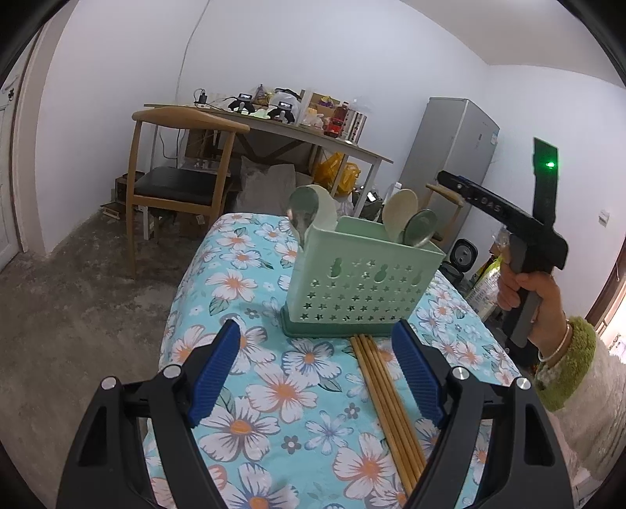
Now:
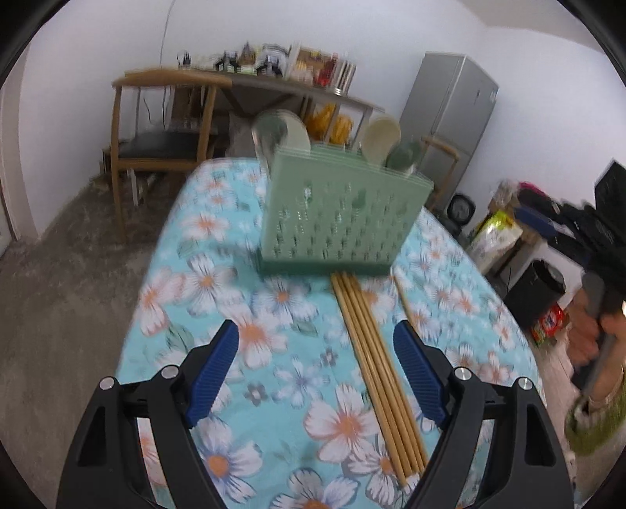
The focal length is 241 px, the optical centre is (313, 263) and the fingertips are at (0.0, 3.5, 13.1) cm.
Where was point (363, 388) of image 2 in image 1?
[382, 436]
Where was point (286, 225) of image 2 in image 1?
[315, 293]
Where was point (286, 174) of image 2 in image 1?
[320, 251]
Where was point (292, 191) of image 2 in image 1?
[323, 265]
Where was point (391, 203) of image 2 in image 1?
[407, 273]
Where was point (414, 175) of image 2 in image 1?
[428, 243]
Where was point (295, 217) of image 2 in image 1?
[323, 287]
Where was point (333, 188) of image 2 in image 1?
[358, 262]
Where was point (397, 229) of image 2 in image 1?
[411, 295]
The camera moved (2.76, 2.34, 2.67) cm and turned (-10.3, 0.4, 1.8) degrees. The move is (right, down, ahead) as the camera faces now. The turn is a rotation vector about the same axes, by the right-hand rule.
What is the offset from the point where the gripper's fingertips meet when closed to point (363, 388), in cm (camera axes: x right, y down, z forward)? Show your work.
In image 1: (382, 436)
Lens distortion: too large to triangulate
Depth ≈ 18.7 cm
Right of the camera ≈ 4.4 cm
Down from the camera ≈ 10.9 cm
Offset = (right, down, depth) - fingertips = (4.4, 10.9, 18.7) - (0.0, 3.5, 13.1) = (4.4, 7.4, 5.6) cm
Between the fingers? no
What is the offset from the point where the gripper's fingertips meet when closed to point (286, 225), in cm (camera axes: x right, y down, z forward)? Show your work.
In image 1: (315, 293)
Lens distortion: small
Without the rotation = (315, 293) rotated by (10.3, -0.4, -1.8) degrees = (314, 249)
Parallax in x = 314 - 286 = 28 px
Pixels from centre = 314 - 313 = 1 px
Depth = (focal length × move right - pixels from centre × move ahead) / parallax = (241 × 2.76 - 1 × 2.67) / 28 = (665.16 - 2.67) / 28 = 662.49 / 28 = 23.7 cm
Right of the camera = (x - centre x) × depth / focal length = (286 - 313) × 23.7 / 241 = -2.7 cm
Down from the camera = (y - centre y) × depth / focal length = (225 - 263) × 23.7 / 241 = -3.7 cm
Offset = (right, down, depth) - fingertips = (-2.7, -3.7, 23.7) - (0.0, 3.5, 13.1) = (-2.7, -7.2, 10.6) cm
Between the fingers? no
